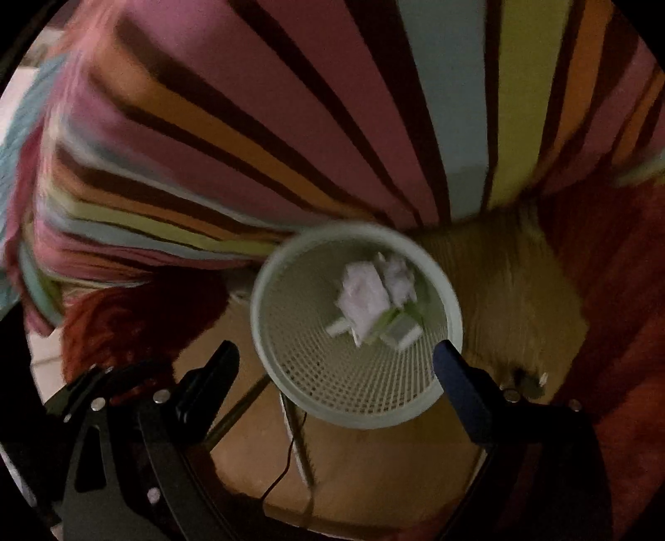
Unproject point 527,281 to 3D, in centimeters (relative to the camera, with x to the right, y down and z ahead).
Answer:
(37.1, 1.6, 39.9)

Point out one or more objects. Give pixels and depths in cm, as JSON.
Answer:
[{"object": "basket", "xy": [358, 420], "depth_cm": 28.6}, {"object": "packet", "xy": [366, 299], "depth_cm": 38.5}, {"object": "plug", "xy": [527, 378], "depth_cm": 38.2}]

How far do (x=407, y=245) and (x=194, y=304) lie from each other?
317 millimetres

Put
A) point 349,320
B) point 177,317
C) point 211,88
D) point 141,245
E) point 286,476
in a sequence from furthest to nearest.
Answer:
point 286,476
point 349,320
point 177,317
point 141,245
point 211,88

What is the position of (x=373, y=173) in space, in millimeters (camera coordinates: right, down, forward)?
(24, -67, 160)

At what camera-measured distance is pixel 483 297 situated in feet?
1.41

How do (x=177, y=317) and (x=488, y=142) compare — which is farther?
(x=177, y=317)

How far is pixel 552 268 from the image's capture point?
1.251ft

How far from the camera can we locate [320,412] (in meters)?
0.29

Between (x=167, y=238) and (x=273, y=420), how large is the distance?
0.56m

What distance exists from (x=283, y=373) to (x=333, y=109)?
31.0 cm

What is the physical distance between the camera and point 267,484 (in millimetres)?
622

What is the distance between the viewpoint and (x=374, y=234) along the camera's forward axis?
26.4 centimetres

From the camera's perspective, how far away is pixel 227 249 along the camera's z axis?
0.28m

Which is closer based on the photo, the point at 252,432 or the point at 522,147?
the point at 522,147

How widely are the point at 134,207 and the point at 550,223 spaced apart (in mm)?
440

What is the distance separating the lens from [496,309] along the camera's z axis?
42.1 centimetres

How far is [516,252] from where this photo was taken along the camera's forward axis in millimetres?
404
